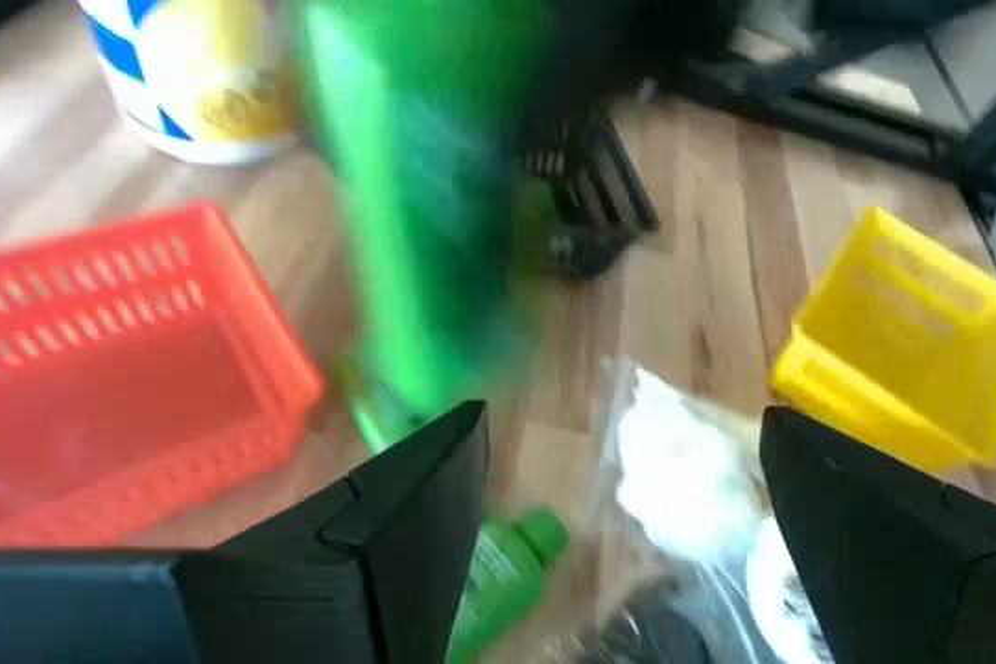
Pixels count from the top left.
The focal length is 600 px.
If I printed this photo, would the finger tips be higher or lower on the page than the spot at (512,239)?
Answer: Lower.
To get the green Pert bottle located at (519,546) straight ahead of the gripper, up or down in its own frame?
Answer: Down.
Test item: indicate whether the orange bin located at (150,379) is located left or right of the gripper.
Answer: Left.
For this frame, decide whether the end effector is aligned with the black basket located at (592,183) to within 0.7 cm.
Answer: Nope.
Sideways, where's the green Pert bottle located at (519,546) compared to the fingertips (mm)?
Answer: Left 32 mm.
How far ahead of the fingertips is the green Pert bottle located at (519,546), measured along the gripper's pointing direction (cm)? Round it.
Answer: 10 cm.
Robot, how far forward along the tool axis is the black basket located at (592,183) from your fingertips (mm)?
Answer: 294 mm.
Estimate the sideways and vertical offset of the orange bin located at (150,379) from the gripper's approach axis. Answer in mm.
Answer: Left 199 mm and down 52 mm.
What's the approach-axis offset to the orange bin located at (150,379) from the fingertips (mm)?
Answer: 143 mm.
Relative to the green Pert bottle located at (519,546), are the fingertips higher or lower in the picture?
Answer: Higher.
